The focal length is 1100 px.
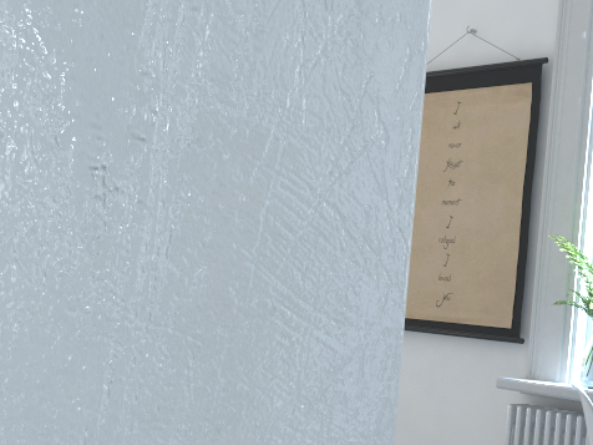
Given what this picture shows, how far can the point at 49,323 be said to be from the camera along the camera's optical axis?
7.8 inches

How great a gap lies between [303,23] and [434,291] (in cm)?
463

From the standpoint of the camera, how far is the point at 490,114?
469cm

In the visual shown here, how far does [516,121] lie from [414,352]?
108cm

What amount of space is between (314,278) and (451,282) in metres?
4.56

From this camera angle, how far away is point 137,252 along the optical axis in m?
0.21

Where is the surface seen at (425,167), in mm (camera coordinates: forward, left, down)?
(4912, -556, -235)

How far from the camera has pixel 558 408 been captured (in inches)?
172

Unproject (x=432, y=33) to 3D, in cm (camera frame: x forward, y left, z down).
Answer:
(502, -59, -83)

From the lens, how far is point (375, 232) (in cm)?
26

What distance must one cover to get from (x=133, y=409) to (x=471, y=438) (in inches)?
180

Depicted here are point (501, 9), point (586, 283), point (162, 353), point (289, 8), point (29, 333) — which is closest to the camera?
point (29, 333)

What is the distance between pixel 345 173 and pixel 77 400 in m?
0.08

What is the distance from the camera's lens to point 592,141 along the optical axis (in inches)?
173

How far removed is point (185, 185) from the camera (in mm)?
220

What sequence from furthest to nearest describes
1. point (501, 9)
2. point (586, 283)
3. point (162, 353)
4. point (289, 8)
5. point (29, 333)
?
point (501, 9) > point (586, 283) > point (289, 8) > point (162, 353) > point (29, 333)

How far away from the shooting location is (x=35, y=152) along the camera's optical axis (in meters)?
0.20

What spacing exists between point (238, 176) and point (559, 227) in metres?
4.32

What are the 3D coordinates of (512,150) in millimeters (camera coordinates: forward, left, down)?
(4598, -867, -288)

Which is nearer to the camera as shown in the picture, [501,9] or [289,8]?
[289,8]

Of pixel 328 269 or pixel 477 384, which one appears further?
pixel 477 384

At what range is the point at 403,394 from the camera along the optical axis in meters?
4.92

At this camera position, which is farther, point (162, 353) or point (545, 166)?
point (545, 166)
